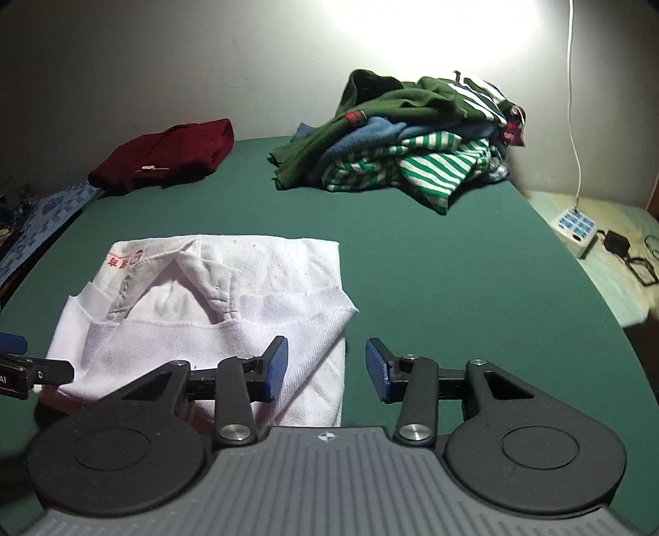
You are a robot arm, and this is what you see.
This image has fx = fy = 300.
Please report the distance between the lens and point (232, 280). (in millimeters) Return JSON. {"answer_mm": 221}
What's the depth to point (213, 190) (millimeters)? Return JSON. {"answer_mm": 449}
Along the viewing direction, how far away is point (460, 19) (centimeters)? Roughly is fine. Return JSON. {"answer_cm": 46}
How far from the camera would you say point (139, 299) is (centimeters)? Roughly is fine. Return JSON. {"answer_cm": 22}
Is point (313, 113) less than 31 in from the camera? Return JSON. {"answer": true}
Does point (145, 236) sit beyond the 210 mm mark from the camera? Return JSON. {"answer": true}
